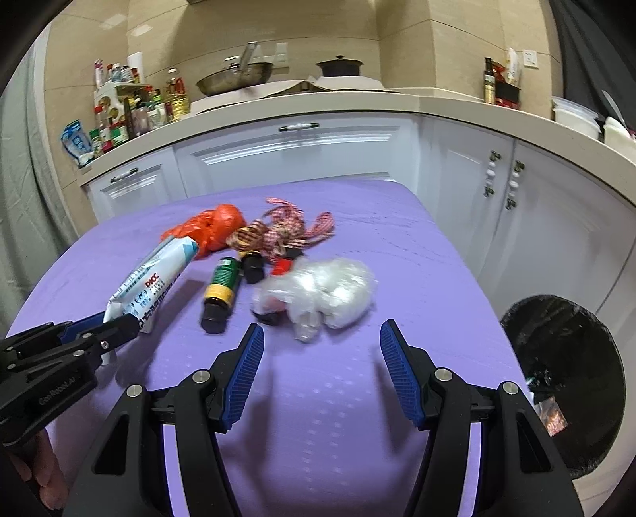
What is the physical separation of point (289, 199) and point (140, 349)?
11.19 inches

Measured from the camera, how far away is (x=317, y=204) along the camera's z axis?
13.08 inches

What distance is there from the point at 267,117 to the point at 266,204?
1.414 feet

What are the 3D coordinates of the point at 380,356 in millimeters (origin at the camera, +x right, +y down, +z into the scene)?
(38, 57, 148)

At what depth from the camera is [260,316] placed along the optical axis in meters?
0.178

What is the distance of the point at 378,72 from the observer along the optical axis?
0.984m

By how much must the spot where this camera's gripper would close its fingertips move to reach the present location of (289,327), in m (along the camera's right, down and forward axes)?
(-0.025, 0.007, 0.045)

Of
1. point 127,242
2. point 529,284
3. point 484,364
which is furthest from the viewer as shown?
point 529,284

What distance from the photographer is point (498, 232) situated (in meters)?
0.495

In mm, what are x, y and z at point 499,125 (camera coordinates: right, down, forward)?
(395, -317, 362)

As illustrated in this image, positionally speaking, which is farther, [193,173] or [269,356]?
[193,173]

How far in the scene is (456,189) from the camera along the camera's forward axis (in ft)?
2.041

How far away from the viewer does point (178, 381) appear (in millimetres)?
138

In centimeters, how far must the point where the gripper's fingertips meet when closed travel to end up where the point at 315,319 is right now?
2.3

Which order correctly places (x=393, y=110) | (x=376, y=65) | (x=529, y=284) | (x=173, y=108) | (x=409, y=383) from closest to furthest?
(x=409, y=383), (x=529, y=284), (x=393, y=110), (x=173, y=108), (x=376, y=65)

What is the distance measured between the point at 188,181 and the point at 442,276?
76.3cm

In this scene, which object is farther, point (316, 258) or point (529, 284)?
point (529, 284)

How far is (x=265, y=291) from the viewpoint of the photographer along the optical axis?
13.9cm

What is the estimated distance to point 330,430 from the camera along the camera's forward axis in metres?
0.114

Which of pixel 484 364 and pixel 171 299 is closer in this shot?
pixel 484 364

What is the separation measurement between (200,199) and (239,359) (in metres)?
0.420

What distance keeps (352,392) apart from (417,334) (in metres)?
0.063

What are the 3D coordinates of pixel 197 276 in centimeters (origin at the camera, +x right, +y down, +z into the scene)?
(-12.8, 0.8, 23.0)

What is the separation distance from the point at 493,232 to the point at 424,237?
42.3 centimetres

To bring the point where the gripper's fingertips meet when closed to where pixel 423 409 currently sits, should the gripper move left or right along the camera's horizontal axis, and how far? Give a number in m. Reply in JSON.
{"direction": "right", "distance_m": 0.032}

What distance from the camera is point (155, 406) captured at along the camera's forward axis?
0.201 feet

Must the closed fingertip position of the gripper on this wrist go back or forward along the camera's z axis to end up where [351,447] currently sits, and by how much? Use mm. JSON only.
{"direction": "back", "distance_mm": 25}
